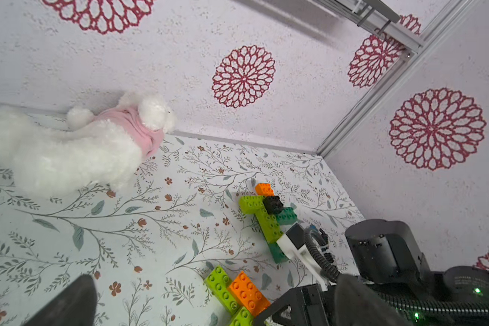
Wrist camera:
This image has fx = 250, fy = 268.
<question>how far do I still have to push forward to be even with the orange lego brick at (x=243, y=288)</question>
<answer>200 mm.</answer>
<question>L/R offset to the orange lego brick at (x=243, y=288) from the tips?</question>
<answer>Right by 38 mm.</answer>
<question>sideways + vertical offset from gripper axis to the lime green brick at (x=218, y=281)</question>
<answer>Left by 1 mm; down by 284 mm.</answer>
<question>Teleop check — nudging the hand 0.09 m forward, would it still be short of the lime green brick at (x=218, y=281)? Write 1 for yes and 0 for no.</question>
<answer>1</answer>
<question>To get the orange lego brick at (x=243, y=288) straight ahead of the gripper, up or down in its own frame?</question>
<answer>Down.</answer>
